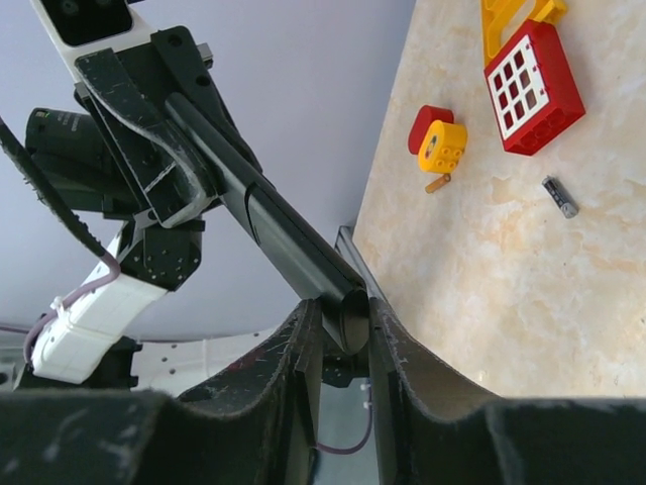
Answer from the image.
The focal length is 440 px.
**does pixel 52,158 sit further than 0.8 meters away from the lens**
No.

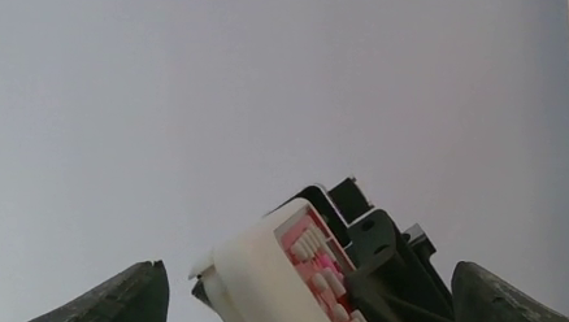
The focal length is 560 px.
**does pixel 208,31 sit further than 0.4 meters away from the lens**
Yes.

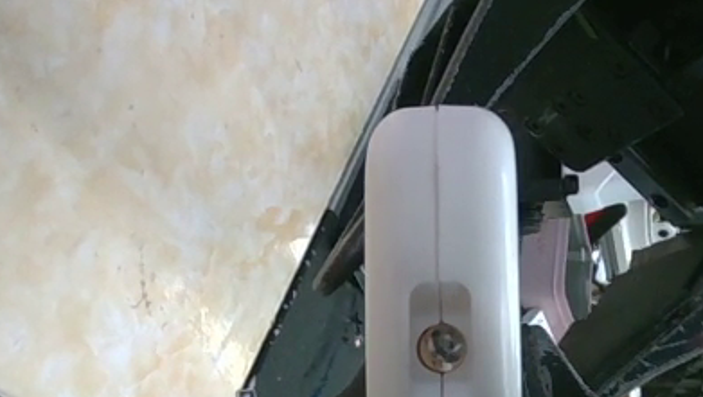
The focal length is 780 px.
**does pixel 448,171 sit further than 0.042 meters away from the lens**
Yes.

